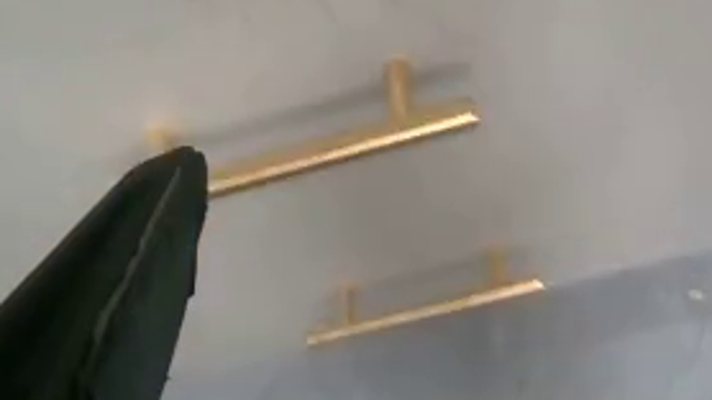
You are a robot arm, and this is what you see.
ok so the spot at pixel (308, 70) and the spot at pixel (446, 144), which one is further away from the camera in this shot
The spot at pixel (446, 144).
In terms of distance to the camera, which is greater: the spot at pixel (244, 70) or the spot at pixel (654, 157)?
The spot at pixel (654, 157).
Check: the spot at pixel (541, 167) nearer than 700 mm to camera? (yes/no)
Yes.
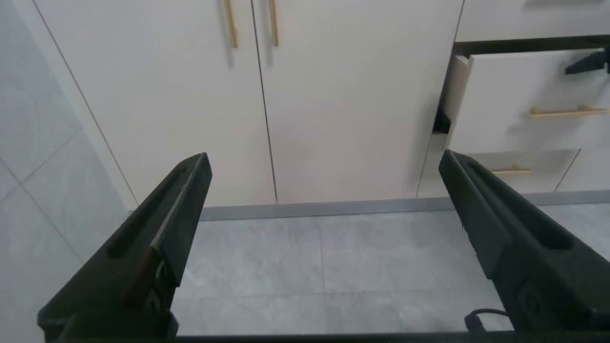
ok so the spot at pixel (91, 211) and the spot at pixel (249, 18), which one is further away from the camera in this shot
The spot at pixel (91, 211).
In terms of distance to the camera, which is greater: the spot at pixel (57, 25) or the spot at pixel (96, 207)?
The spot at pixel (96, 207).
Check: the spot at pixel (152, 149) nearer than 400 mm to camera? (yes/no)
No.
